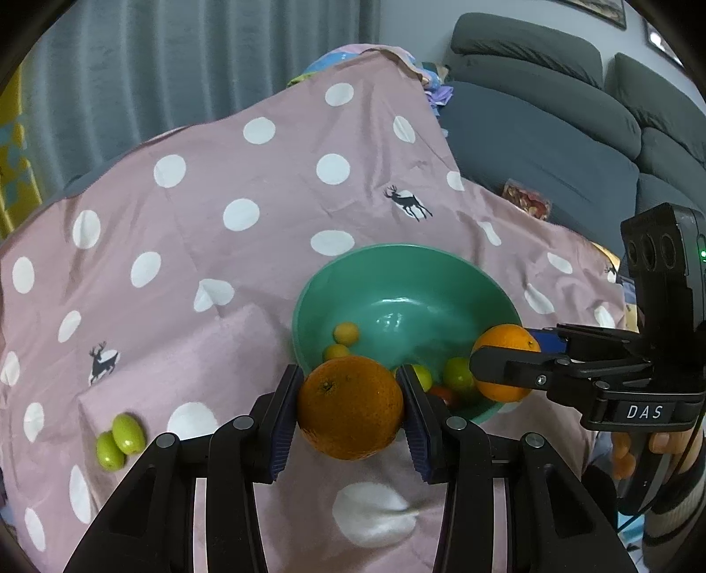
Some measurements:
Where in the image can you see the foreground cloth? -> <221, 247>
I'd like the distance from the camera to the green bowl. No need to be exact. -> 32 cm
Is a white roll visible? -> no
